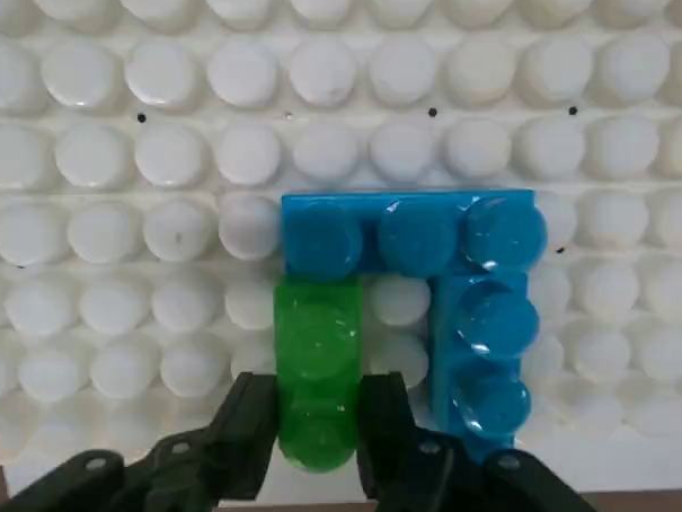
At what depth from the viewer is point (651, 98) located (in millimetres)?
180

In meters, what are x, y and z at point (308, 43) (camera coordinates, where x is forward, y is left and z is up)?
(0.168, 0.013, 0.082)

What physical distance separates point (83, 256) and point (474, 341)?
6.33 inches

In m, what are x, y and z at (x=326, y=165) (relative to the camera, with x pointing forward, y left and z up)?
(0.178, 0.006, 0.037)

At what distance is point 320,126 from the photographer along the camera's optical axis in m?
0.175

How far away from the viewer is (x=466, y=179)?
18.3 cm

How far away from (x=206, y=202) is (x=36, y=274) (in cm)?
8.1

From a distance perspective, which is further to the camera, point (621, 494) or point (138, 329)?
point (621, 494)

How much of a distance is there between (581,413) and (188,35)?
0.244 meters

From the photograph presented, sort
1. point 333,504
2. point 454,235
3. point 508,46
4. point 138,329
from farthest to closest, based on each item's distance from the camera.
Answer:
1. point 333,504
2. point 138,329
3. point 508,46
4. point 454,235

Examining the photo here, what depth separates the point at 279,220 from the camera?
0.183 m

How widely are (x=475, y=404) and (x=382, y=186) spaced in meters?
0.094

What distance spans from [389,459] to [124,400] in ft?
0.485

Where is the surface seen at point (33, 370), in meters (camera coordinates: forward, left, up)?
(0.195, 0.137, -0.051)

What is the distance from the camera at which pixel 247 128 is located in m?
0.176

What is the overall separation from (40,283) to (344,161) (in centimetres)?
14.1

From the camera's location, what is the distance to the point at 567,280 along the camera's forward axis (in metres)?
0.193

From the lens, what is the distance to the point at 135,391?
19.7 cm

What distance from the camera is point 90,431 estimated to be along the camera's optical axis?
0.203 m

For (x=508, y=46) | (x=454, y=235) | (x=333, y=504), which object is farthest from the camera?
(x=333, y=504)

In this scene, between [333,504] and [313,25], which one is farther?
[333,504]

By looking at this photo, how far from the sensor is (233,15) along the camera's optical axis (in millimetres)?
166
